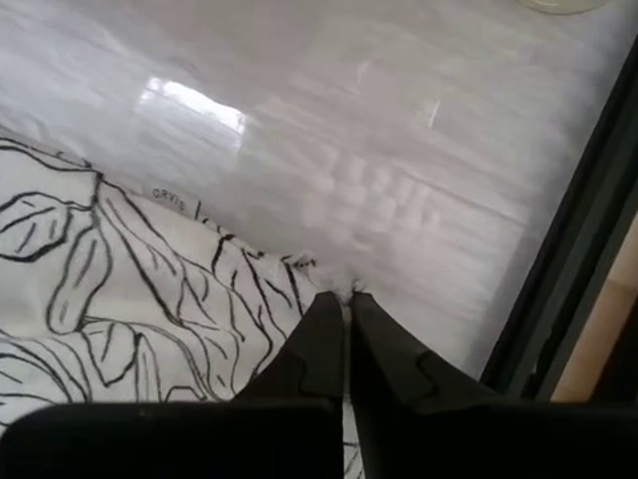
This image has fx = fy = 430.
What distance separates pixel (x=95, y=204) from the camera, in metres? That's 0.155 metres.
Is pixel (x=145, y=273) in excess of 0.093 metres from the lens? yep
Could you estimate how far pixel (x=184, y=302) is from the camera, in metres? The depth is 0.159 metres.
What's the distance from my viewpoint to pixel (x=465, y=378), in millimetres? It's about 66 millimetres away.
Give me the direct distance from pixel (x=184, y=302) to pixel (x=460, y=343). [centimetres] Roughly 11.2 centimetres in a straight line.
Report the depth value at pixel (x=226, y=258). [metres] It's roughly 0.163 metres from the lens.
